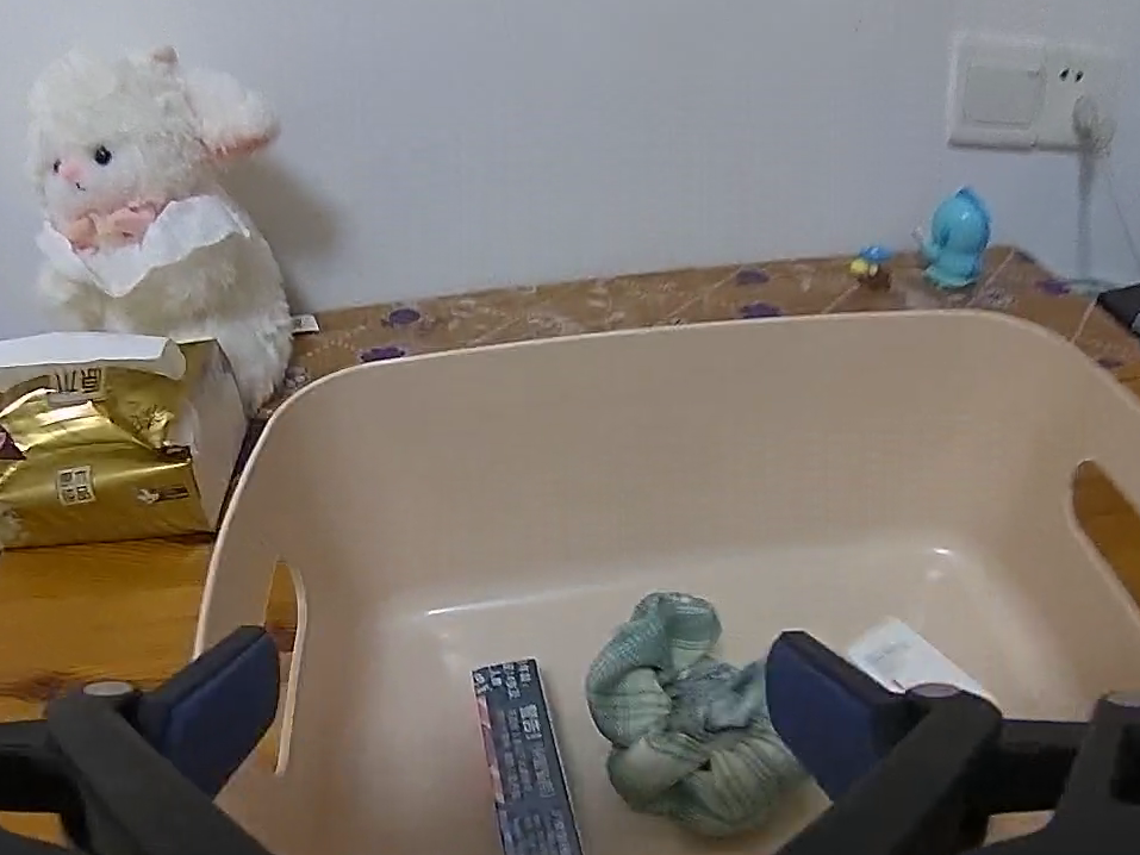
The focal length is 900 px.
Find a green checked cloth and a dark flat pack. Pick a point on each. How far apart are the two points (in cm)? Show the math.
Green checked cloth: pixel (685, 742), depth ≈ 26.6 cm
Dark flat pack: pixel (534, 765), depth ≈ 28.3 cm
Difference in the image plane ≈ 4.9 cm
Depth difference = 28.3 - 26.6 = 1.7 cm
Distance = sqrt(difference in the image plane^2 + depth difference^2) = sqrt(4.9^2 + 1.7^2) = 5.2 cm
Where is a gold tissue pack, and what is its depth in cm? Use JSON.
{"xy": [85, 449], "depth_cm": 41.4}
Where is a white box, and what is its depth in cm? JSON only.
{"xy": [904, 659], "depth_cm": 31.3}
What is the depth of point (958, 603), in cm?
35.1
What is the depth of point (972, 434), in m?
0.34
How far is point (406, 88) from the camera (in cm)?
55.7
